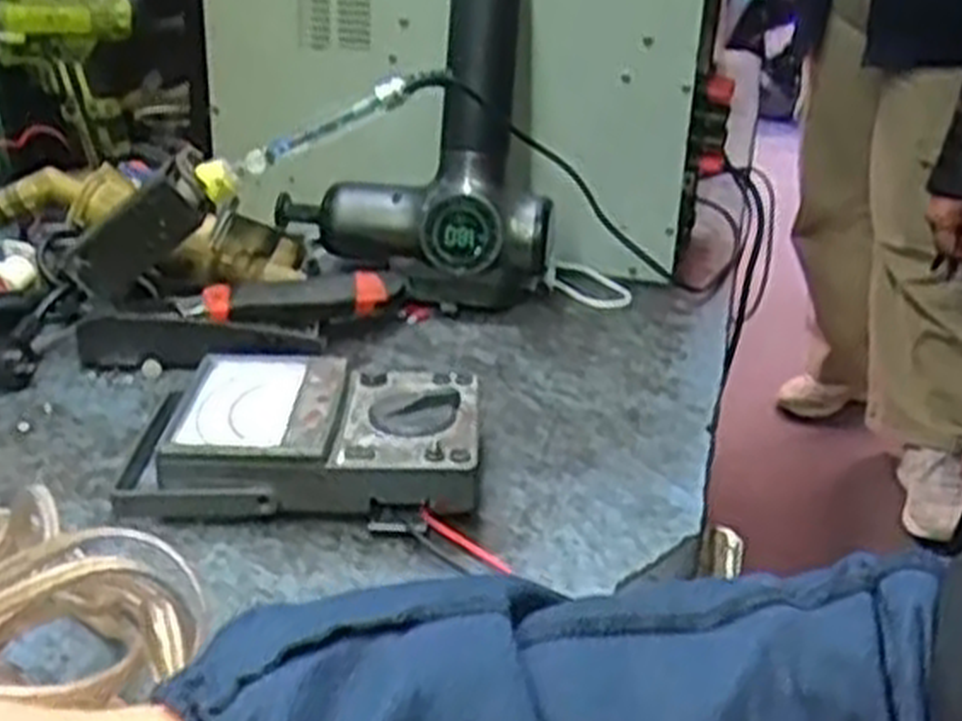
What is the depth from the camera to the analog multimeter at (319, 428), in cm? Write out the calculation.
Edges: (130, 457), (481, 457)
Real size across the line of sight ≈ 19.5 cm
Size in pixels = 481 - 130 = 351 px
Focal length ≈ 1150 px
Distance from the camera = focal length × real size / size in pixels = 1150 × 19.5 / 351 = 63.9 cm
